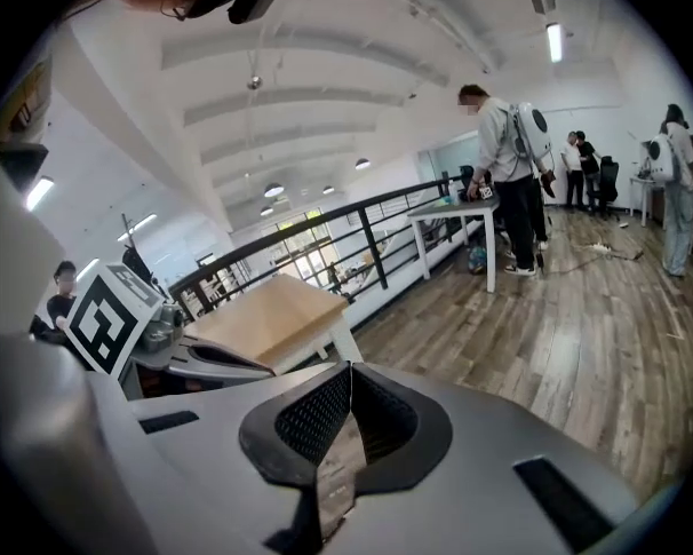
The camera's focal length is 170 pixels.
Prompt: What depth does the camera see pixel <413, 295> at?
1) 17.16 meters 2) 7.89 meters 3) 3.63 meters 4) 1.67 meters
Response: 4) 1.67 meters

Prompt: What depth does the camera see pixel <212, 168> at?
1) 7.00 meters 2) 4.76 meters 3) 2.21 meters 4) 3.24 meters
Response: 4) 3.24 meters

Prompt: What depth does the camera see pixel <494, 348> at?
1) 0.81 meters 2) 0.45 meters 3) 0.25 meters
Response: 1) 0.81 meters

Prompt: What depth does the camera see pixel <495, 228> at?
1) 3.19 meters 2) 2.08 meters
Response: 2) 2.08 meters

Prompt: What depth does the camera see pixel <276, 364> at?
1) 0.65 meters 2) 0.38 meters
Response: 2) 0.38 meters

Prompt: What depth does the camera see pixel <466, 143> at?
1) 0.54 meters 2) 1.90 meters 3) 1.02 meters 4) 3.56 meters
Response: 4) 3.56 meters

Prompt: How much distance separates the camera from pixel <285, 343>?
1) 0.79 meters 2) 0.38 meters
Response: 2) 0.38 meters

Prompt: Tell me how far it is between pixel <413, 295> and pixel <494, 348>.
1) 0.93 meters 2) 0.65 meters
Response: 1) 0.93 meters

